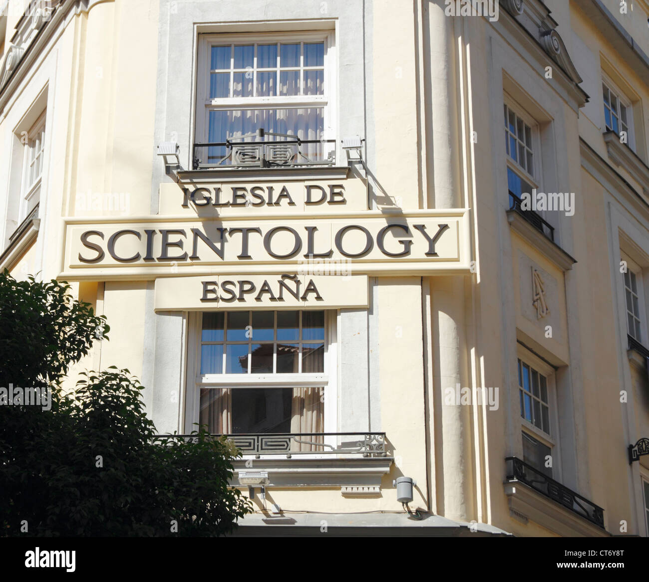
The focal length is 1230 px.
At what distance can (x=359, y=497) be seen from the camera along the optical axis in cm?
1377

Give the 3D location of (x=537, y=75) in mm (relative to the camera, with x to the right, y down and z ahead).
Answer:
(3209, -3251, 18516)

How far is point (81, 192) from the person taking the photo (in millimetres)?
15844

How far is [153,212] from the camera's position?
1543 centimetres

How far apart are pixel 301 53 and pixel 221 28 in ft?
3.68

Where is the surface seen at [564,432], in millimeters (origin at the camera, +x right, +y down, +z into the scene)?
(3262, 1921, 16703)

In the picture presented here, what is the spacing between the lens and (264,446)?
46.7 ft

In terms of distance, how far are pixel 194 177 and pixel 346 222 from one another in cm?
202

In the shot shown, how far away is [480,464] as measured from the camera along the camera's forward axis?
14.3 metres

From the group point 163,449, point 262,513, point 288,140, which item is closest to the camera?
point 163,449

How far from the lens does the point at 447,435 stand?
1426 centimetres

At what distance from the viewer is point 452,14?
657 inches

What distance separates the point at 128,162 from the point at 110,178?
31 cm

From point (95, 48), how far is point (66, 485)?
802cm

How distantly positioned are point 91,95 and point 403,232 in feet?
15.5

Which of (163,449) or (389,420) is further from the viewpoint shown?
(389,420)

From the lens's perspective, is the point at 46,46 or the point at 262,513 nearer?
the point at 262,513

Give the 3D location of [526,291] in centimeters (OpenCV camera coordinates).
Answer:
(273, 0, 1659)

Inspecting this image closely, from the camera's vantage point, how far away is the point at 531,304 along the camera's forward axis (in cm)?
1662

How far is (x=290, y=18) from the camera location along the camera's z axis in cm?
1648

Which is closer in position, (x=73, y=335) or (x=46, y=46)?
(x=73, y=335)

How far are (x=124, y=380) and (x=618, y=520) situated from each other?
8785mm

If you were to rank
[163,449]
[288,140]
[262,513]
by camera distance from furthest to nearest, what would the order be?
[288,140], [262,513], [163,449]
